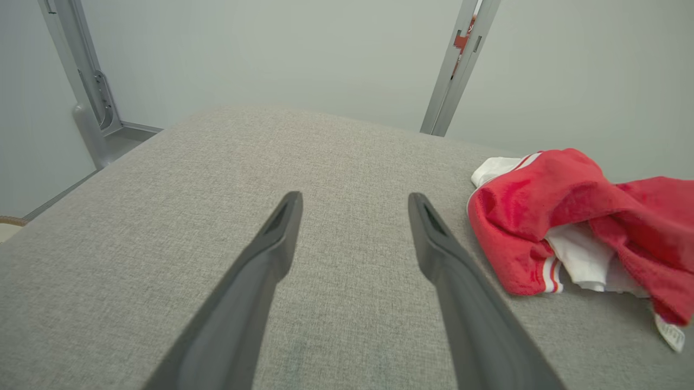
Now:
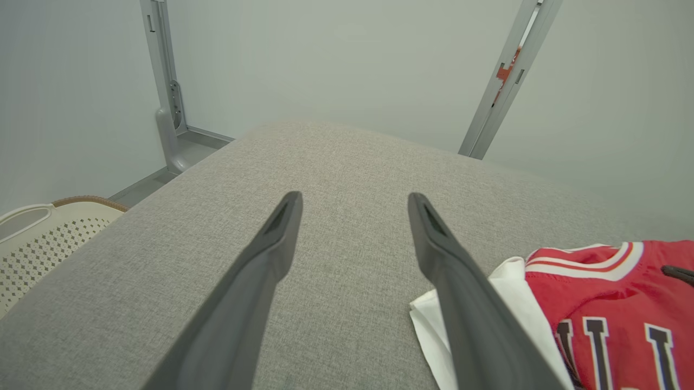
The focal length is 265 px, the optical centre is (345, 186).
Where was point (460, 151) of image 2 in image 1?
[422, 127]
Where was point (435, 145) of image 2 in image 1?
[395, 123]
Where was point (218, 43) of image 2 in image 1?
[143, 23]
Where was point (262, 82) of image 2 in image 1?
[200, 65]
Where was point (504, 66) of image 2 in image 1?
[461, 33]
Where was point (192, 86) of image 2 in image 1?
[120, 75]
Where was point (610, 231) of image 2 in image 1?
hidden
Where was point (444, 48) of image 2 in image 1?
[396, 16]
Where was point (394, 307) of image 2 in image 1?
[334, 340]
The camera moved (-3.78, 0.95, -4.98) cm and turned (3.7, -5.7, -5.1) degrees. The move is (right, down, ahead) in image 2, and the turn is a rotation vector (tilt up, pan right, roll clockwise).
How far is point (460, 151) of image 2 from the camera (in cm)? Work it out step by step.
Match in image 1: (422, 127)
Lens distortion: small
Without the rotation = (422, 127) rotated by (-3.7, 5.7, 5.1) degrees = (455, 151)
Disparity in x = 455 − 460 = -5 px, too small to triangulate
Depth ≈ 76.8 cm
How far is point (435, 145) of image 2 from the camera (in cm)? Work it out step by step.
Match in image 1: (395, 123)
Lens distortion: small
Without the rotation = (395, 123) rotated by (-3.7, 5.7, 5.1) degrees = (427, 145)
Disparity in x = 427 − 435 = -8 px, too small to triangulate
Depth ≈ 77.7 cm
